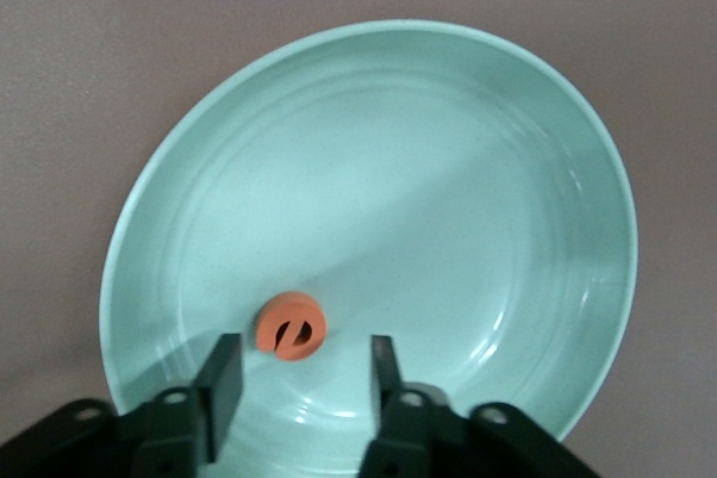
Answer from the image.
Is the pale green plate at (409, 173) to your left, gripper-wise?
nope
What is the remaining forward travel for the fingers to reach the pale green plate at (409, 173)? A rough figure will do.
approx. 18 mm
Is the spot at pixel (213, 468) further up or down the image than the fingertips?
down
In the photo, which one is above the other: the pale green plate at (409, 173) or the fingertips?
the pale green plate at (409, 173)
